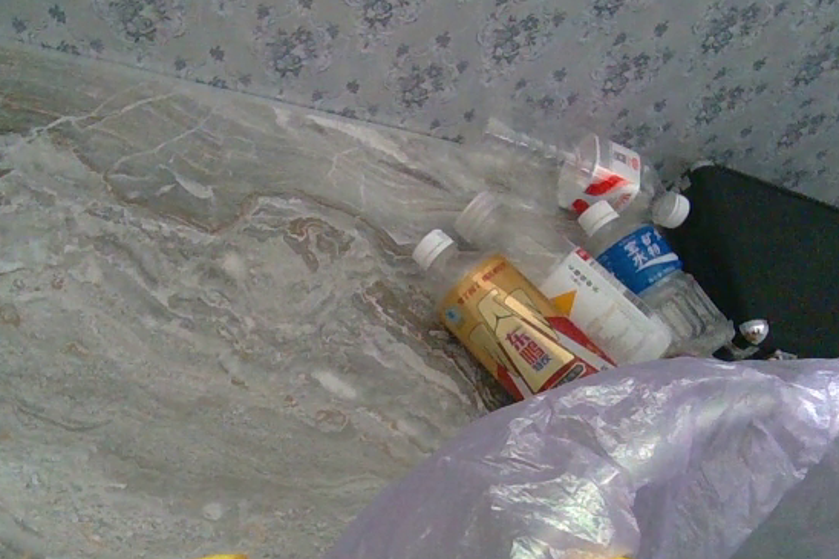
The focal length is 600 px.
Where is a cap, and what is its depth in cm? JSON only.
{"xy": [437, 242], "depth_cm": 43.8}
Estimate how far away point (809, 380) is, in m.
0.124
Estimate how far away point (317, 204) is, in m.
0.473
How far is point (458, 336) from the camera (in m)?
0.440
